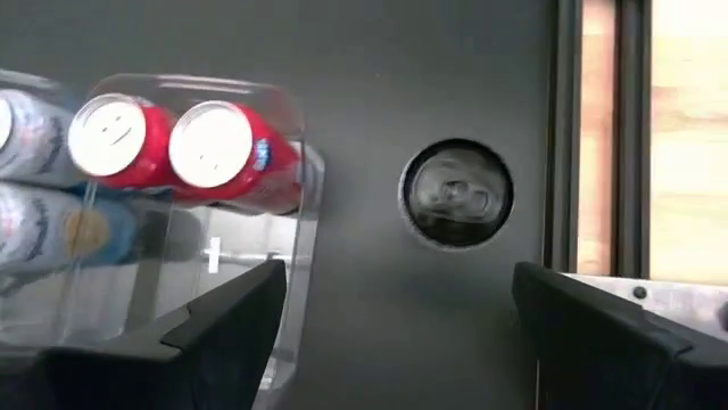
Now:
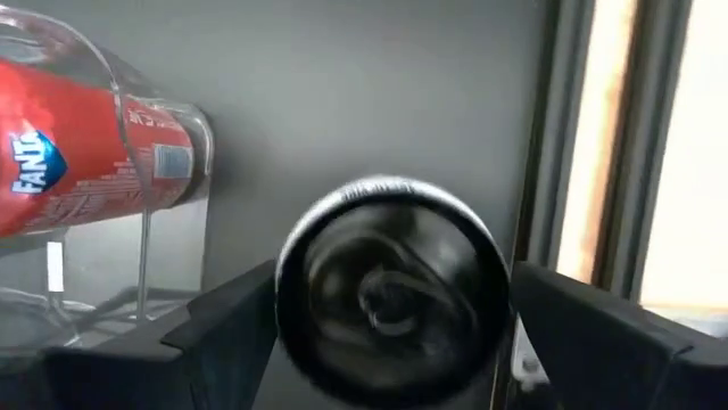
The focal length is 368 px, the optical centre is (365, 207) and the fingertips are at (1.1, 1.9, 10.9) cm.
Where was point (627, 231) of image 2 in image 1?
[632, 223]
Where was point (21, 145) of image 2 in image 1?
[260, 144]
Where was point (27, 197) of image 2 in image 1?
[256, 172]
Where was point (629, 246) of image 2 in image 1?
[634, 235]
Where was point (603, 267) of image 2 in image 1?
[617, 253]
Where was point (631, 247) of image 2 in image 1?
[637, 235]
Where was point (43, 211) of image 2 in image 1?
[260, 182]
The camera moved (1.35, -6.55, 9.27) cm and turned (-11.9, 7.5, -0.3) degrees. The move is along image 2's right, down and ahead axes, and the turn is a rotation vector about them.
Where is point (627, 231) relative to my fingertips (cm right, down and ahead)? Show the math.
Same point in image 1: (632, 223)
Lens distortion: small
With the camera's turn undone = (632, 223) rotated by (11.9, -7.5, 0.3) degrees = (567, 149)
Shift in y = 149 - 231 = -82 px
Pixels from centre = 149 - 207 = -58 px
Depth = (focal length * move down - pixels from centre * move ahead) / shift = (368 * (-6.55) - (-58) * 9.27) / (-82) = (-2410.4 - (-537.66)) / (-82) = -1872.74 / (-82) = 22.8 cm
Right of the camera: about 16.4 cm
Down from the camera: about 1.5 cm
From the fingertips = (right, down, depth) - fingertips = (16.4, 1.5, 22.8) - (1.1, 1.9, 10.9) = (15.3, -0.4, 11.9) cm
If I closed now, would that point be between the fingertips? no
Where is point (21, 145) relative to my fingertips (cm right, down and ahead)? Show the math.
Same point in image 1: (260, 144)
Lens distortion: small
With the camera's turn undone = (260, 144) rotated by (11.9, -7.5, 0.3) degrees = (197, 55)
Shift in x = 197 - 21 = 176 px
Pixels from centre = 197 - 365 = -168 px
Depth = (focal length * move right - pixels from centre * move ahead) / shift = (368 * 1.35 - (-168) * 9.27) / 176 = (496.8 - (-1557.36)) / 176 = 2054.16 / 176 = 11.7 cm
Right of the camera: about -11.1 cm
Down from the camera: about -2.0 cm
From the fingertips = (right, down, depth) - fingertips = (-11.1, -2.0, 11.7) - (1.1, 1.9, 10.9) = (-12.2, -3.9, 0.8) cm
If I closed now, would that point be between the fingertips? no
